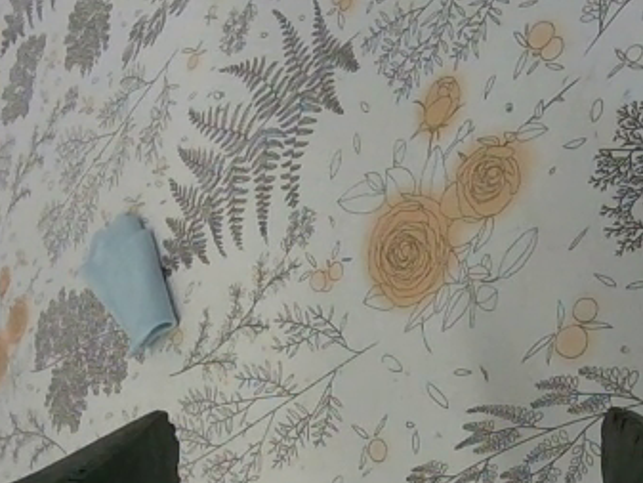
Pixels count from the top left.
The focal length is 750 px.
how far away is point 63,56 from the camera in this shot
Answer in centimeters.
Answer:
I'd say 52.8 cm.
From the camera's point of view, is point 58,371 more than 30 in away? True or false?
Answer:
False.
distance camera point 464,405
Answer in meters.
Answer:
Its depth is about 0.255 m.
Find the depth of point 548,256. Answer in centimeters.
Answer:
Roughly 24.3 cm.
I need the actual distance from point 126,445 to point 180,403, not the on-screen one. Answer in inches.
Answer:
10.2 in
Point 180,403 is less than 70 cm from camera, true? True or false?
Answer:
True.
